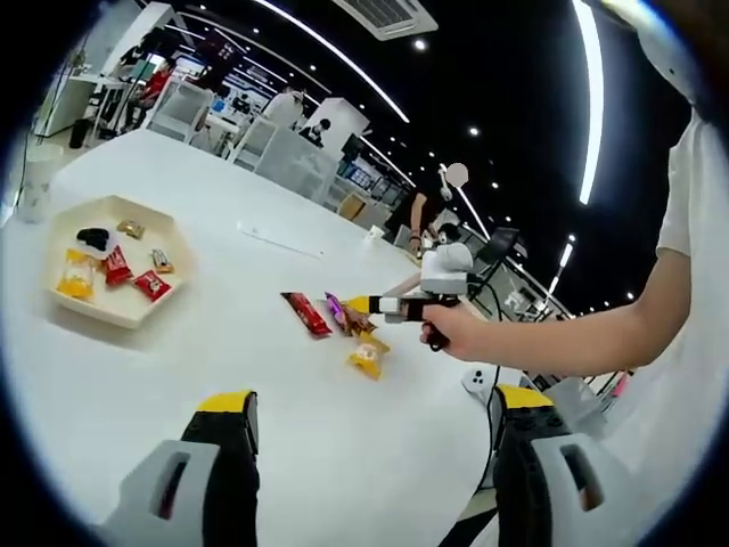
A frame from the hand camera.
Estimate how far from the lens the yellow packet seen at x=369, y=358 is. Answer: ~32.9 cm
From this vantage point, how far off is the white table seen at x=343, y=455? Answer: ~18.7 cm
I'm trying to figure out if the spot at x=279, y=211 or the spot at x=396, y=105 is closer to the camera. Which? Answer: the spot at x=279, y=211
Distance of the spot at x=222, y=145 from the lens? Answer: ~187.4 cm
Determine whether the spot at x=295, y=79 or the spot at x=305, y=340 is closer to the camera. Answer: the spot at x=305, y=340
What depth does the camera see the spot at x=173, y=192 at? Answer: ~34.1 cm
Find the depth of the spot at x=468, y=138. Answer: ~353.4 cm
